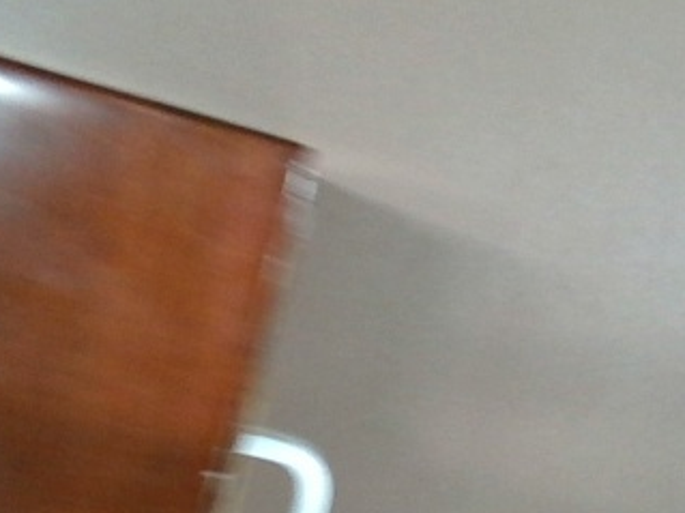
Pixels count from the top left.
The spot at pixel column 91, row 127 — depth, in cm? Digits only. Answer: 20.5
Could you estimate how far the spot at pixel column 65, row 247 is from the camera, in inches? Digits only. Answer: 8.1
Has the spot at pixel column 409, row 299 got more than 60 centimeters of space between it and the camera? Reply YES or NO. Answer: NO
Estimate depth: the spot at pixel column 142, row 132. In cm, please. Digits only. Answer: 20.6
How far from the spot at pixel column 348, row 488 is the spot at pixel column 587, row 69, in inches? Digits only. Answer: 9.8
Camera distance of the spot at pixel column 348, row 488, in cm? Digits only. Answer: 43.5
